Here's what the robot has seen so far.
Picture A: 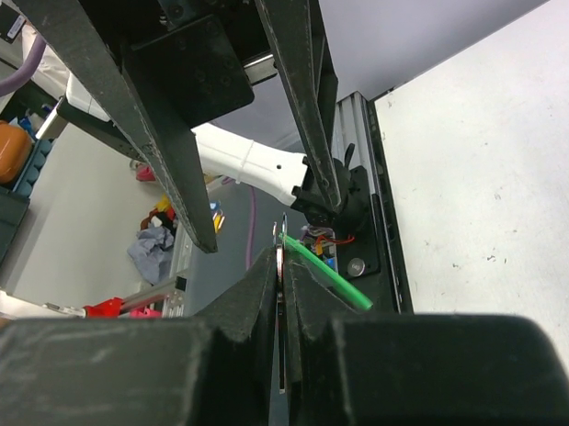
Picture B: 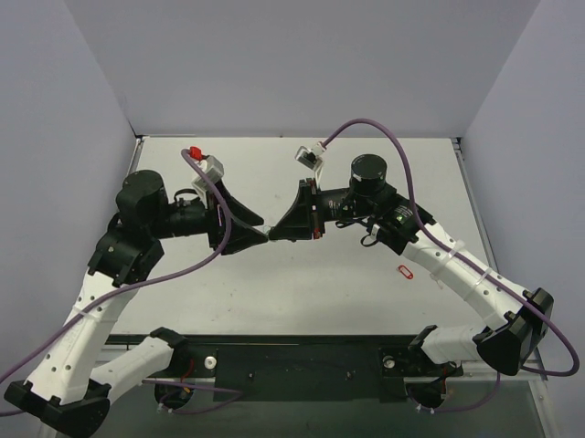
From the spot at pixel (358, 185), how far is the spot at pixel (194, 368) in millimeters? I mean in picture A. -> 592
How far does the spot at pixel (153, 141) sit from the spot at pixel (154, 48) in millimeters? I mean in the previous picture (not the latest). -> 47
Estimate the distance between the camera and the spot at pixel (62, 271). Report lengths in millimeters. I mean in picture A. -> 2086
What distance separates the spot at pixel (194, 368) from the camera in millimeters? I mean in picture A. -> 33
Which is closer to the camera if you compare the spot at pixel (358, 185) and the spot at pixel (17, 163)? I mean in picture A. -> spot at pixel (358, 185)
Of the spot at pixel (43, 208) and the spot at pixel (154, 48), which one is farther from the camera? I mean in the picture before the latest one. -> spot at pixel (43, 208)
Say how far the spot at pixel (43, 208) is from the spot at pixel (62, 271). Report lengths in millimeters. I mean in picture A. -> 393
